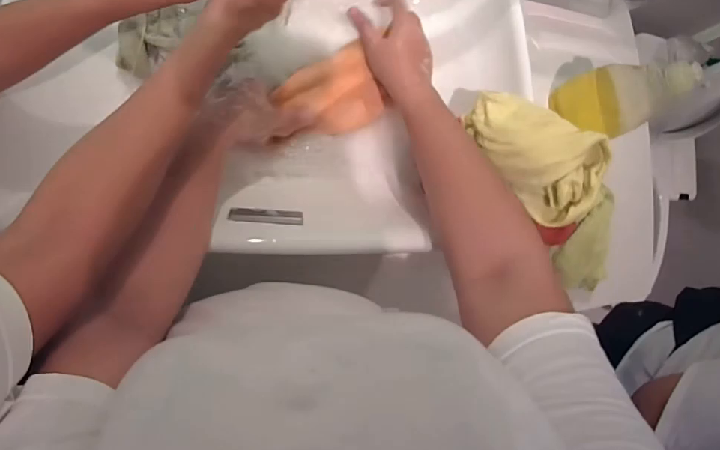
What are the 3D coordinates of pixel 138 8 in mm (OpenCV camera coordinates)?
(-180, -175, 316)

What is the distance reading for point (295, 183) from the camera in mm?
498

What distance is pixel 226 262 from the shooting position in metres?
0.567

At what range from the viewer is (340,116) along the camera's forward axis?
1.678 feet

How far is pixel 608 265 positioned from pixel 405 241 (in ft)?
3.089

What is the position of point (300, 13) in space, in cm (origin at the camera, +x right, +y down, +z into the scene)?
(-7.1, -26.3, 52.7)

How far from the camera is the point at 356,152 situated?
0.530 metres

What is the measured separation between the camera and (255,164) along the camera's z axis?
1.643 feet

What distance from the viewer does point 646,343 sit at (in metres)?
0.679

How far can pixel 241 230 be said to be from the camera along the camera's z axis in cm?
41.6

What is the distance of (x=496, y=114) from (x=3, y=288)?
1.422 feet

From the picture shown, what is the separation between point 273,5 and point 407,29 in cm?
18.8

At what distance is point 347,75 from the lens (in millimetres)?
493

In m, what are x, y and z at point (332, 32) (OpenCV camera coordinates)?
(-0.031, -0.235, 0.531)

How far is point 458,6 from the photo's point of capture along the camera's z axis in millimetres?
507

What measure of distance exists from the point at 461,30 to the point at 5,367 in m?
0.551
